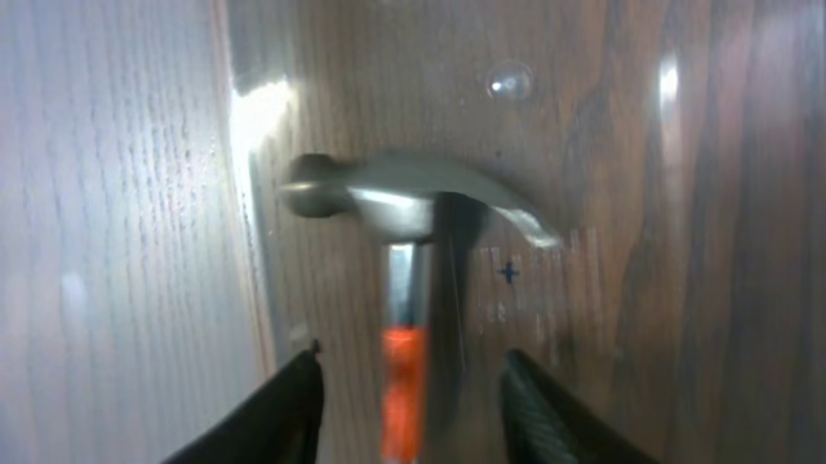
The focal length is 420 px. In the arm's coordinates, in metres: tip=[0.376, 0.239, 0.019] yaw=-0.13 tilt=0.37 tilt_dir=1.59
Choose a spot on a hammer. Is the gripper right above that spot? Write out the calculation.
Hammer: pixel (391, 187)
Going straight down, the gripper lands at: (411, 362)
Error right in the picture: about -0.006 m
Error up in the picture: about 0.045 m
Picture right, in the arm's axes = (cos(yaw), sin(yaw)) = (cos(-0.13), sin(-0.13)) = (0.992, -0.130)
Picture up, in the arm's axes = (-sin(yaw), cos(yaw)) = (0.130, 0.992)
Move = error right * picture right + error up * picture up = -0.006 * (0.992, -0.130) + 0.045 * (0.130, 0.992) = (0.000, 0.045) m
New position = tip + move = (0.376, 0.239) + (0.000, 0.045) = (0.376, 0.284) m
Length of the move = sqrt(0.000^2 + 0.045^2) = 0.045 m
Lined up (within 0.02 m)? 0.045 >= 0.02, so no
